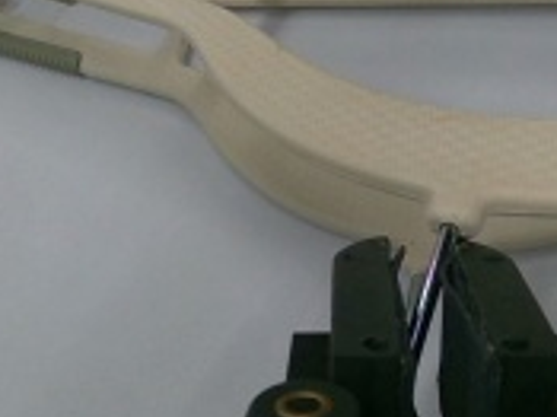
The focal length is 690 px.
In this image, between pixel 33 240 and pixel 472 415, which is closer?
pixel 472 415

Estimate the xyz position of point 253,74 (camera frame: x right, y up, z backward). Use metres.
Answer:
(-0.004, 0.020, -0.109)

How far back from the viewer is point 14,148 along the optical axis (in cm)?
19.1

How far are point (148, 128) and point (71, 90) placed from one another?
0.097 ft

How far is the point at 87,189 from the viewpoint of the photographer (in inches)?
6.95

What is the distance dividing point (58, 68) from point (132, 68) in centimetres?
2.6

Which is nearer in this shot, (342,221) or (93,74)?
(342,221)

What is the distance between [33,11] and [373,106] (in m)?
0.152

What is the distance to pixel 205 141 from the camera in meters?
0.171

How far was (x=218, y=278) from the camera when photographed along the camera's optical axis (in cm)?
15.2

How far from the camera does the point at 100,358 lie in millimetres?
153

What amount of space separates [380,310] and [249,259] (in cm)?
7.2

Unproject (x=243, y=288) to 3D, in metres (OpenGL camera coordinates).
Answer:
(-0.007, -0.017, -0.149)

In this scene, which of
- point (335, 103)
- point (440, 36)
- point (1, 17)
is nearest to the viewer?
point (335, 103)

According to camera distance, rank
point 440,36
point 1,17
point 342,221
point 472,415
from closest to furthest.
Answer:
point 472,415, point 342,221, point 440,36, point 1,17

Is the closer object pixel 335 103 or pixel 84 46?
pixel 335 103

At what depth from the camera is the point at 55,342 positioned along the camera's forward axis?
15.9cm

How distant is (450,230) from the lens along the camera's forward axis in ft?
0.290

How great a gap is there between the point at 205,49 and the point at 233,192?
0.048 metres

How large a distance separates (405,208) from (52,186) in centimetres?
9.5

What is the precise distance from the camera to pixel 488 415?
2.84 inches

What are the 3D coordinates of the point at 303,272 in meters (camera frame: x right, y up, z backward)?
(0.006, -0.013, -0.144)

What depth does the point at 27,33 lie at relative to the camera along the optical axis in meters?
0.205
